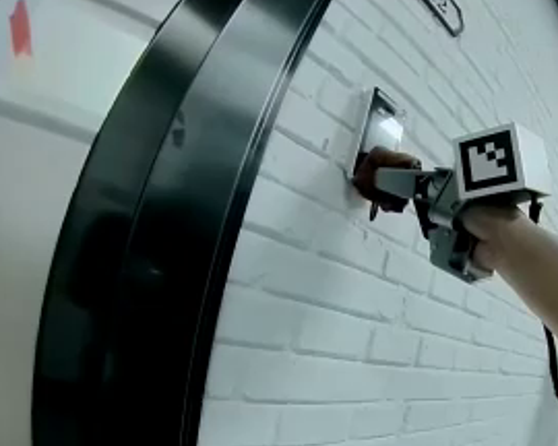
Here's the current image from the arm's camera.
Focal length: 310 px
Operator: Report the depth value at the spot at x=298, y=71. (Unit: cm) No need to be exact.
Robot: Its depth is about 43 cm.
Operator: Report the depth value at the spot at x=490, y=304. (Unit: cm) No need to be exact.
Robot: Its depth is about 61 cm.
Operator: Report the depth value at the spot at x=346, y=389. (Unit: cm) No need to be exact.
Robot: Its depth is about 40 cm.
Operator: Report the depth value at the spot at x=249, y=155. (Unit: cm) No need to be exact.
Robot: Its depth is about 35 cm.
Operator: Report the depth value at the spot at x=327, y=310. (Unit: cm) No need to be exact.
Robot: Its depth is about 40 cm.
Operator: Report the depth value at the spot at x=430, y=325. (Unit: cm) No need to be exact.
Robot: Its depth is about 50 cm.
